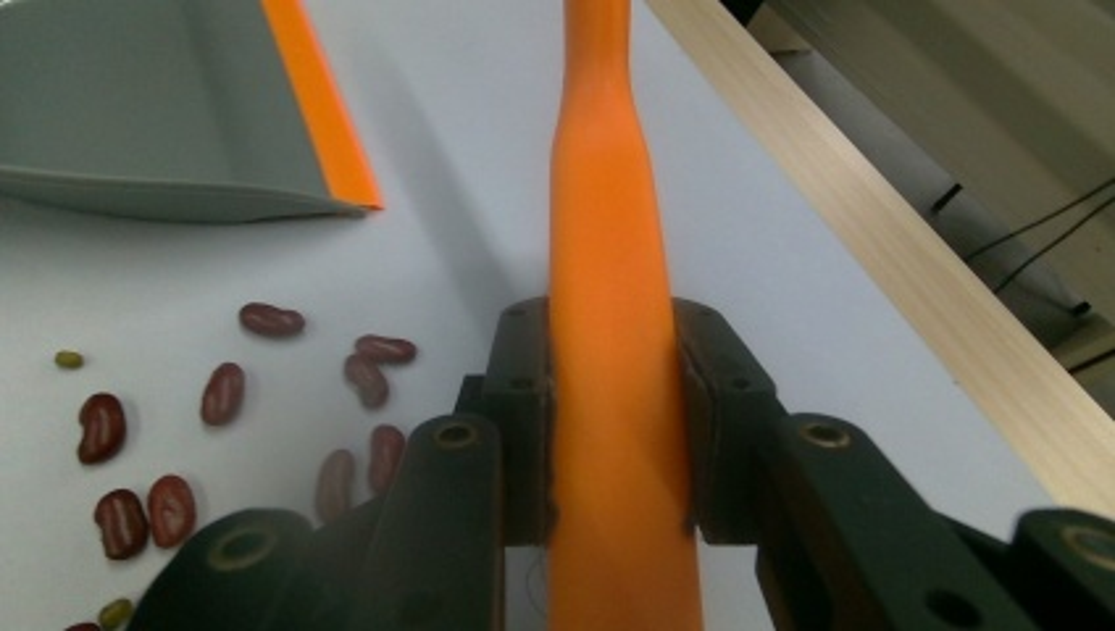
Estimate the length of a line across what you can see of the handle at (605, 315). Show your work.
Physical span ≈ 1.9 cm
Opposite edges: (550, 315), (671, 315)
Apparent span = 671 − 550 = 121 px
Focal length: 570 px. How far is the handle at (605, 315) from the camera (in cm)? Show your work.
Distance = focal length × physical span ÷ apparent span = 570 × 1.9 ÷ 121 = 9.0 cm
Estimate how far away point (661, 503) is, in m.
0.078
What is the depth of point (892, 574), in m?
0.048
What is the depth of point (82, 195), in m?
0.145
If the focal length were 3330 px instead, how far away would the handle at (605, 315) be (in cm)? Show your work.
Distance = focal length × physical span ÷ apparent span = 3330 × 1.9 ÷ 121 = 52.3 cm
